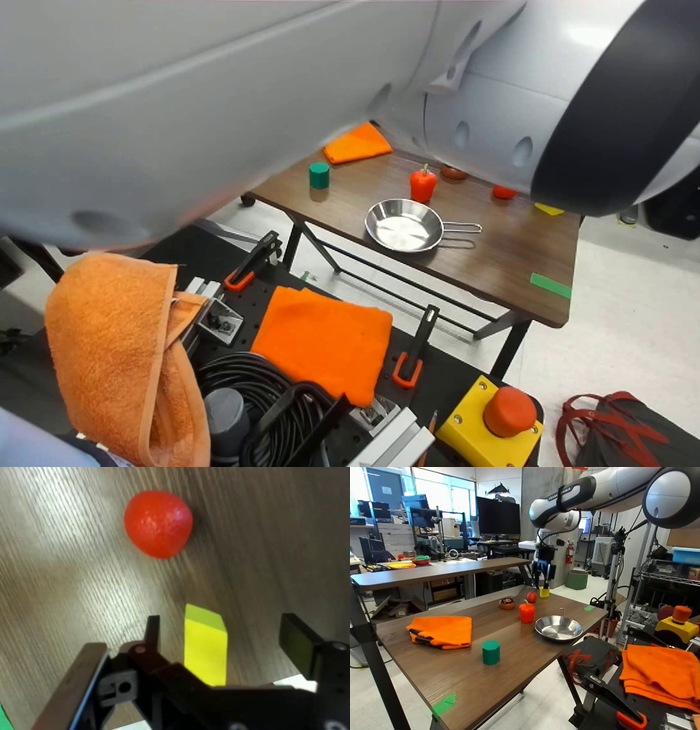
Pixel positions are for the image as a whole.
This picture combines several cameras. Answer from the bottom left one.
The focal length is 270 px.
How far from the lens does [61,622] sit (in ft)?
0.724

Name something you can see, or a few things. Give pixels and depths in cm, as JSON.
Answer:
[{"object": "yellow block", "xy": [206, 649], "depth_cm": 19.8}]

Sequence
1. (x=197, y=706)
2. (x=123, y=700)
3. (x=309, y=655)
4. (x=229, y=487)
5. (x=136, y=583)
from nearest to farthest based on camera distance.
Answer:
(x=197, y=706)
(x=123, y=700)
(x=309, y=655)
(x=229, y=487)
(x=136, y=583)

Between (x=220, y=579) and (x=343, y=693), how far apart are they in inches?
5.11

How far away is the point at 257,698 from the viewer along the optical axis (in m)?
0.091

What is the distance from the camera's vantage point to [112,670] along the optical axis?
0.373 feet

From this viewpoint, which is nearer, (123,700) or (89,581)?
(123,700)

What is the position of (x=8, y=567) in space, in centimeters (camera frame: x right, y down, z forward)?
(-13.2, -2.5, 21.3)

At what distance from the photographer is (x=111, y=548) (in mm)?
204

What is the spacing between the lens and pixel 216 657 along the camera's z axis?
19.9 cm

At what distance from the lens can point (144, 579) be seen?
20.8cm

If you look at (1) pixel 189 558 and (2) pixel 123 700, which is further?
(1) pixel 189 558

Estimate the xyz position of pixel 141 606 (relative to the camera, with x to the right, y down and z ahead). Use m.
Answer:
(-0.027, 0.006, 0.213)

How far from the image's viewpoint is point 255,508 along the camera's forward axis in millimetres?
191

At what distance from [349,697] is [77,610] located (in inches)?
7.50

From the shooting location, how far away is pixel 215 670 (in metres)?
0.201

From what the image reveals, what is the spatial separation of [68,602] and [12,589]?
46mm
